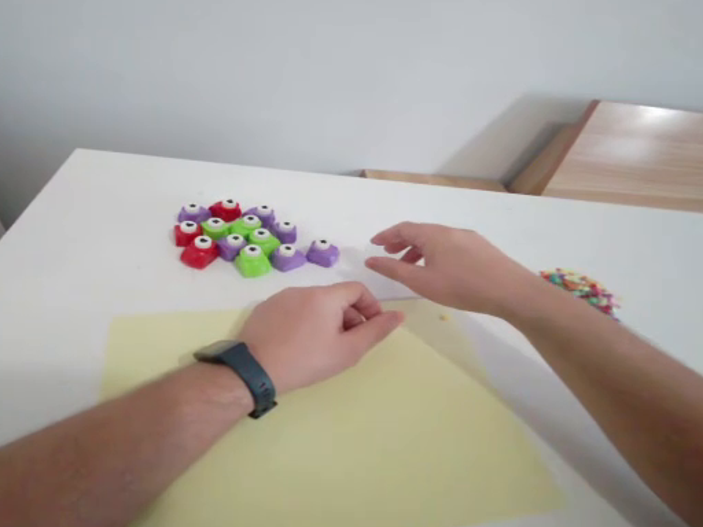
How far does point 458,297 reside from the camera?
0.338 m

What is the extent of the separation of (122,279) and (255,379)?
188 millimetres

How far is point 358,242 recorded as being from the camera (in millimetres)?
474

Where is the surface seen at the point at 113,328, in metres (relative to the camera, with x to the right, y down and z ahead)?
(-0.190, 0.069, 0.326)

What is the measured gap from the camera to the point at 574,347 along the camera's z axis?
29.6 centimetres

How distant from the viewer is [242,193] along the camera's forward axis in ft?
1.568

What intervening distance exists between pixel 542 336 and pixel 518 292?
0.040 meters

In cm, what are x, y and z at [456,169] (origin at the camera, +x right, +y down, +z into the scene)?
(27.6, -33.6, 117.1)

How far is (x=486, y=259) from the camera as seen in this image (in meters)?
0.331

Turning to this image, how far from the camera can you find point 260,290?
0.401m

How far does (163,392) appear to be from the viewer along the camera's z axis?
239mm

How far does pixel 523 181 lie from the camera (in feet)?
3.916

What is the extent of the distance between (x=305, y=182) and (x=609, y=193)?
111.4 cm

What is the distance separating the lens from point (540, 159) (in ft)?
3.651

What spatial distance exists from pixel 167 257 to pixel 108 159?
21.6 centimetres

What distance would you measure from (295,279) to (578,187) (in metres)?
1.139

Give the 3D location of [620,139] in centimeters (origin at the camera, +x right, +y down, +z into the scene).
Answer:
(74.2, -46.3, 126.9)
